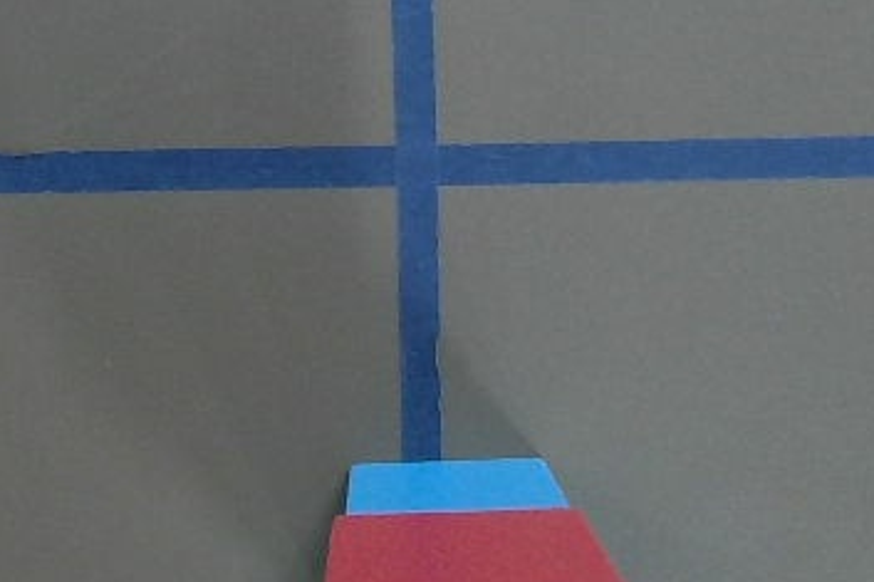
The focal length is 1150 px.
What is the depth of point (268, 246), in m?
0.28
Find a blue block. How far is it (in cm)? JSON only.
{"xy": [437, 486], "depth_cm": 26.3}
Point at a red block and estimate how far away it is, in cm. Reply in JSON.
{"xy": [518, 568], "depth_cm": 20.8}
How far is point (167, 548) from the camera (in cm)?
28.4
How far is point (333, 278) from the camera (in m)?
0.28
